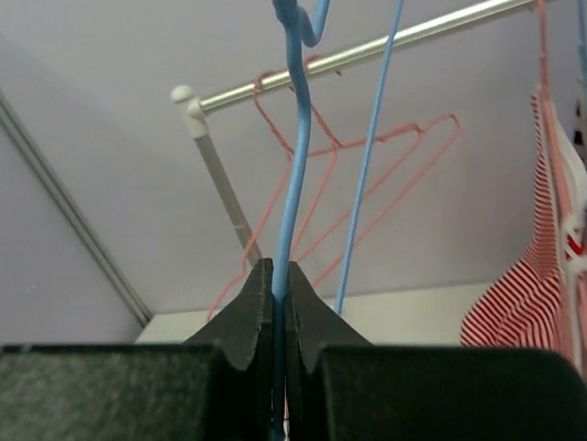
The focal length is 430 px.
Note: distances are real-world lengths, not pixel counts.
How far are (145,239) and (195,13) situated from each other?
1.776 feet

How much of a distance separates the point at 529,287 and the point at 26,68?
3.275ft

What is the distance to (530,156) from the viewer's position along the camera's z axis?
2.212 ft

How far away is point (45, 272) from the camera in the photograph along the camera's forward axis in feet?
3.129

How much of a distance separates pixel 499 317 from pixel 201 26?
671 millimetres

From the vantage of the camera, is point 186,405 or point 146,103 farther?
point 146,103

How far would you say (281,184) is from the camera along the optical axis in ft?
2.695

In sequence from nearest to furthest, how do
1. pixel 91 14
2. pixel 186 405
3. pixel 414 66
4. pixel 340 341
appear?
pixel 186 405
pixel 340 341
pixel 414 66
pixel 91 14

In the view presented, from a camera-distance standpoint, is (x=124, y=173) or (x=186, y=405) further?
(x=124, y=173)

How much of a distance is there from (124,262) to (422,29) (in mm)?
926

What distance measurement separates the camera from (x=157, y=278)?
109.2 cm

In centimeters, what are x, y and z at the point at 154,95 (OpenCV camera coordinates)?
(-25.9, -23.3, 78.9)

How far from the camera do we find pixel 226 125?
0.787m

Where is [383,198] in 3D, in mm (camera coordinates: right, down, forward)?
(162, -40, 786)

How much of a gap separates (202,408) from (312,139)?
0.743 meters

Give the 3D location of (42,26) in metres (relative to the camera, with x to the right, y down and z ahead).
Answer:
(-0.464, -0.357, 0.770)

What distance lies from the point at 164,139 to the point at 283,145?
245 millimetres

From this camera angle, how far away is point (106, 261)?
1.086 metres

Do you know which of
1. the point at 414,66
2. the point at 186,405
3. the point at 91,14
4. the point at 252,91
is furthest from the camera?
the point at 91,14

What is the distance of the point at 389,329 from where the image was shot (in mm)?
814

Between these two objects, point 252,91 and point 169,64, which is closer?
point 252,91

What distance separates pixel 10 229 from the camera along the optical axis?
894 mm

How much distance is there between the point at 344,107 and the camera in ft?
2.322
